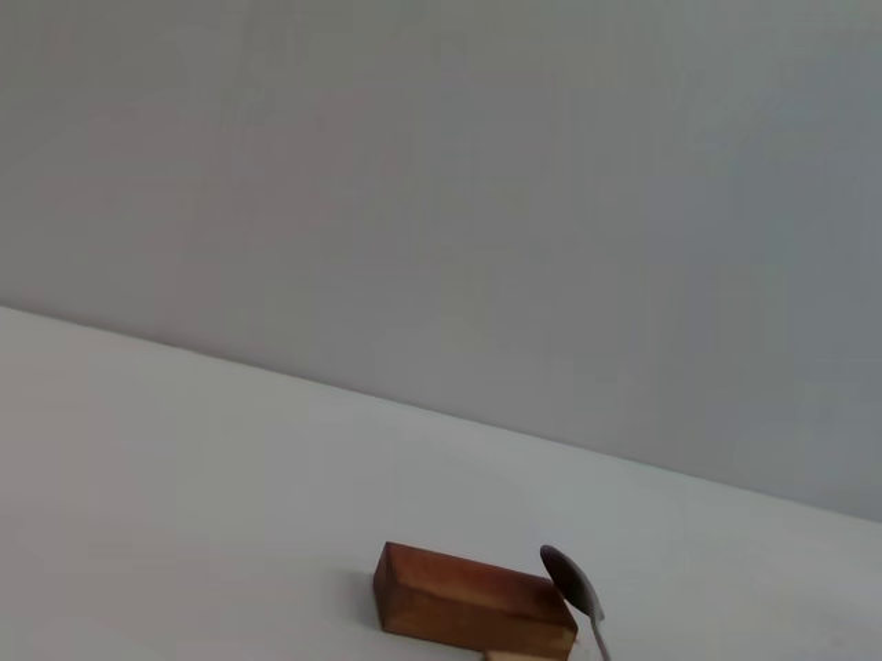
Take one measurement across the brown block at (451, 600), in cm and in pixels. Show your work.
Real size ≈ 6.4 cm
Edge pixels: (373, 584), (574, 626)
Size in pixels = √((574 − 373)² + (626 − 584)²) = 205 px
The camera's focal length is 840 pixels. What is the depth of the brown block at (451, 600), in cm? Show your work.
Depth = focal length × real size / size in pixels = 840 × 6.4 / 205 = 26.2 cm
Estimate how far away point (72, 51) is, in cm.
40.8
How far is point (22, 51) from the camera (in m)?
0.40
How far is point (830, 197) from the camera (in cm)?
51.9
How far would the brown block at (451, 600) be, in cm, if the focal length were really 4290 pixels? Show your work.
Depth = focal length × real size / size in pixels = 4290 × 6.4 / 205 = 133.9 cm
